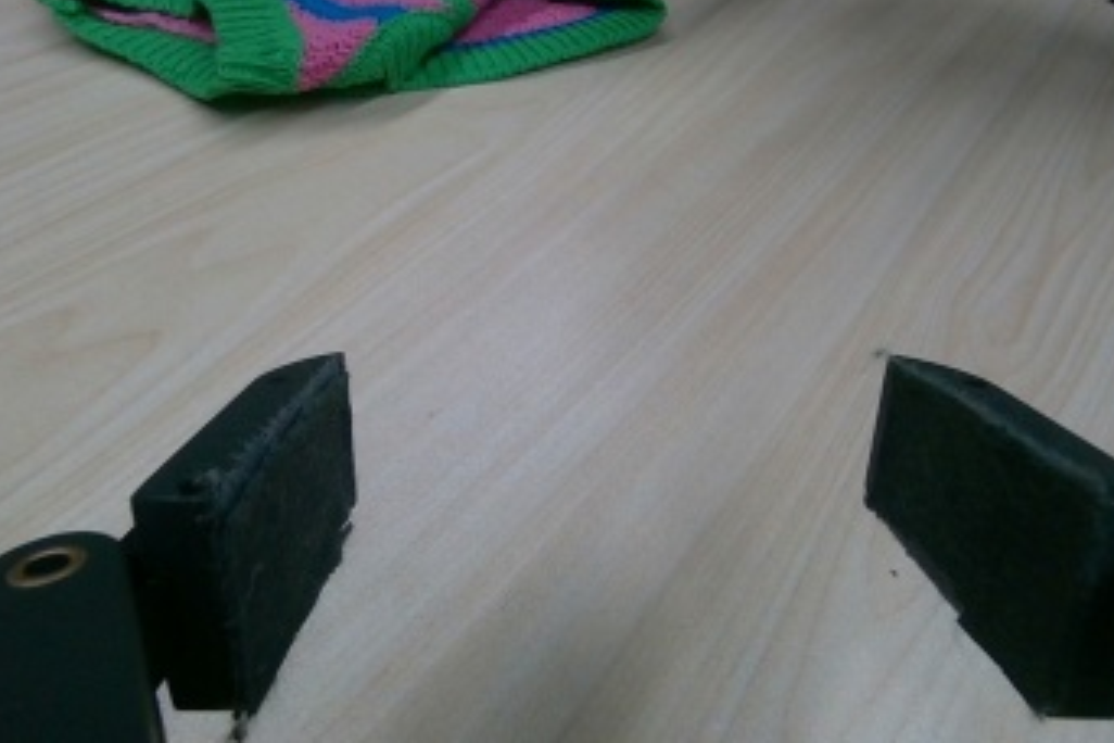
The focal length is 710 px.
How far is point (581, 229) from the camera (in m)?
0.21
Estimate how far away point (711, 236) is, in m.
0.21
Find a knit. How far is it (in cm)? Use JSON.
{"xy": [236, 27], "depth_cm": 21.9}
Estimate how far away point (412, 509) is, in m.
0.15
